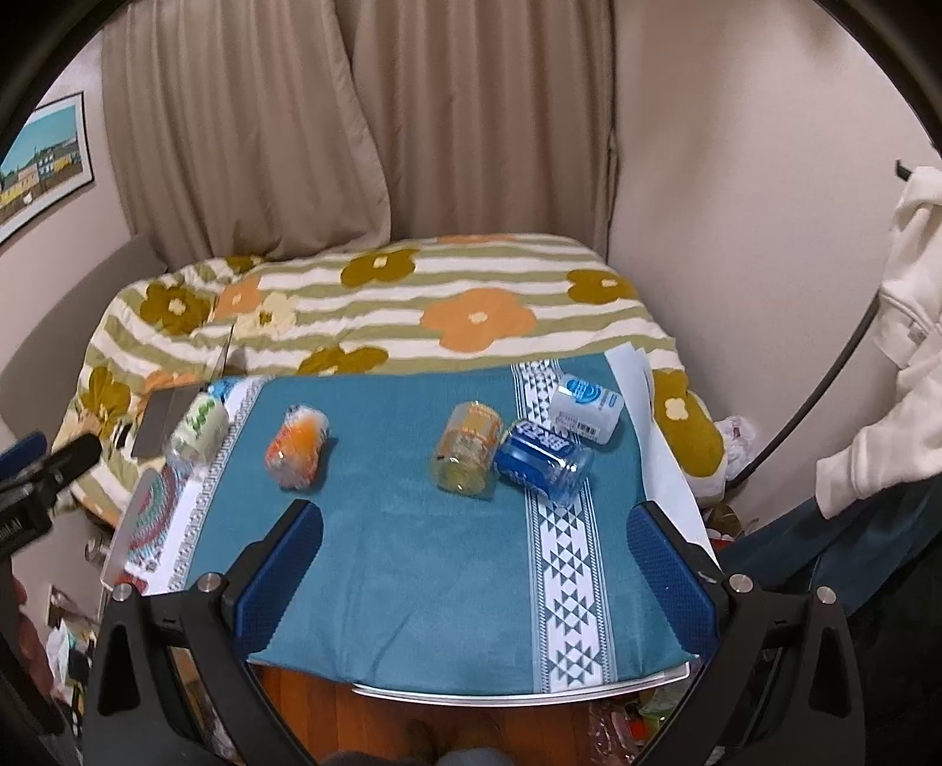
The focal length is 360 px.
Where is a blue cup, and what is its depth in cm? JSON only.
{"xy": [542, 459], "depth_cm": 33.2}
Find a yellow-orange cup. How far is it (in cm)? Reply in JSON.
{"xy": [468, 445], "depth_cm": 34.7}
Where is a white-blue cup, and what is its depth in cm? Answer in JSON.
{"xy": [586, 406], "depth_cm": 37.8}
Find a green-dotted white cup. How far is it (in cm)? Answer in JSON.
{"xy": [198, 427], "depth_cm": 38.3}
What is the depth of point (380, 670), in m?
0.244
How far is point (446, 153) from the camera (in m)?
1.176
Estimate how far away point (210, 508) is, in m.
0.356
